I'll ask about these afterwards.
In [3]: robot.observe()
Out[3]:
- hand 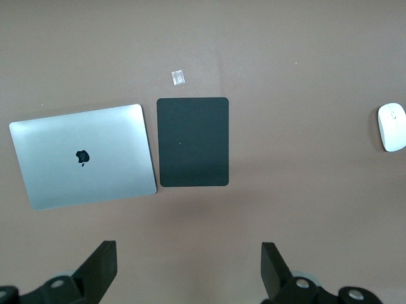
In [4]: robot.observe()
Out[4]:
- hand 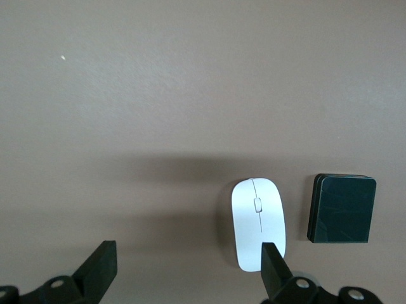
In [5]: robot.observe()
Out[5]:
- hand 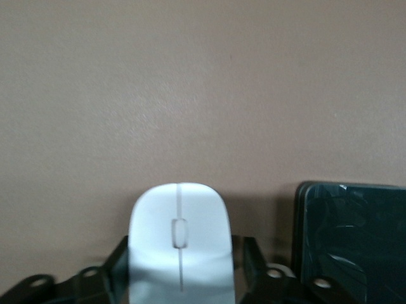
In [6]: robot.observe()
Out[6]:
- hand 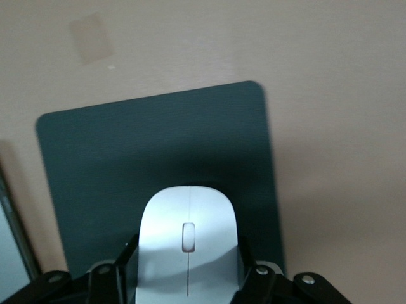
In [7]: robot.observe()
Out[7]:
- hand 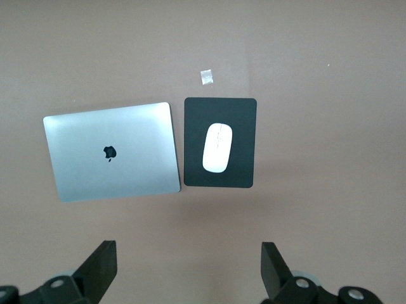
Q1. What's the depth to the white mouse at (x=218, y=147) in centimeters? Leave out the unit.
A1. 56.6

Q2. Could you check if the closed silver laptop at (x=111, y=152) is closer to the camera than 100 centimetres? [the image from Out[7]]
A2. yes

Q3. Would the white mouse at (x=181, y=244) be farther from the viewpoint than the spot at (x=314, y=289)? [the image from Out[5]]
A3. yes

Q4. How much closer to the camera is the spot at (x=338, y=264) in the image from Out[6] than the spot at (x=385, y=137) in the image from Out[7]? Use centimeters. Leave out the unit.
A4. 36.3

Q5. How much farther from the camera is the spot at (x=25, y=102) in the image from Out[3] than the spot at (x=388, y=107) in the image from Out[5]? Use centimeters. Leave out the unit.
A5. 38.9

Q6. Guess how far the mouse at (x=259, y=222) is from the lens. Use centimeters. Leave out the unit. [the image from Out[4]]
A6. 27.6

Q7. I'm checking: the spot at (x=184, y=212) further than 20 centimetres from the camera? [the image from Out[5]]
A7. no

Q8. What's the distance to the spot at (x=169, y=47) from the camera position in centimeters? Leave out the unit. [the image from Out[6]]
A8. 16.5

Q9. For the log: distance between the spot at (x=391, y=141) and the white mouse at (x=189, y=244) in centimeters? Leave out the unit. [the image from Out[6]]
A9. 15.5

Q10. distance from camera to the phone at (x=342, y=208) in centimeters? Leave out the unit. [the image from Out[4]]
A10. 29.6

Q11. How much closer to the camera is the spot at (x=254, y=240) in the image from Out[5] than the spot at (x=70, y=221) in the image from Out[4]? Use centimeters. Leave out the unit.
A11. 12.0

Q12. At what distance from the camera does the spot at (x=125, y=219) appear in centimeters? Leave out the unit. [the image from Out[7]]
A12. 61.1

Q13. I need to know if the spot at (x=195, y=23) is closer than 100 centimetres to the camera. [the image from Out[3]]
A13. yes

